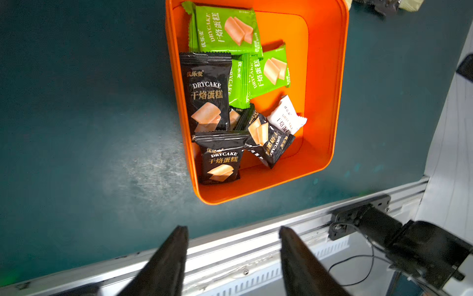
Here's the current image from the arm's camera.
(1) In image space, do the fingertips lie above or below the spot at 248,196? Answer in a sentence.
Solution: The fingertips appear below the spot at 248,196 in the image.
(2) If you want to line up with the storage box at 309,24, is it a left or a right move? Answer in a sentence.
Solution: With the gripper as reference, the storage box at 309,24 sits to the right.
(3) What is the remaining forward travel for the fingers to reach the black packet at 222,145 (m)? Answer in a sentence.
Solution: The axial distance from the jaws to the black packet at 222,145 is 0.090 m.
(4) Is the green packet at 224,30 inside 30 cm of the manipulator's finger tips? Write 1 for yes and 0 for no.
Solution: 1
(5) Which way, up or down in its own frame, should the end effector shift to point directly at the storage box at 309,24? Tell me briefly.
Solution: It's up in the gripper's frame.
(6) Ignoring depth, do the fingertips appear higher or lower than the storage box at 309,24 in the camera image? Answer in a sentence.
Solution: The fingertips are lower in the camera image.
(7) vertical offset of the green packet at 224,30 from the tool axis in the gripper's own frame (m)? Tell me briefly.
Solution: The gripper should go 0.108 m up.
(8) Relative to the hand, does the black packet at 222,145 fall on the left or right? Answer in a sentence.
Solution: To bring the tool in line with the black packet at 222,145, nudge it left.
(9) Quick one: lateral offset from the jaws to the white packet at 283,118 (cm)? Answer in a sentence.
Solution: Measured left/right from the fingertips, the white packet at 283,118 sits 6.5 cm right.
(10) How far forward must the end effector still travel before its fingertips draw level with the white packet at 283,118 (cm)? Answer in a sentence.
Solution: The remaining forward travel before the fingers are even with the white packet at 283,118 is 14.8 cm.
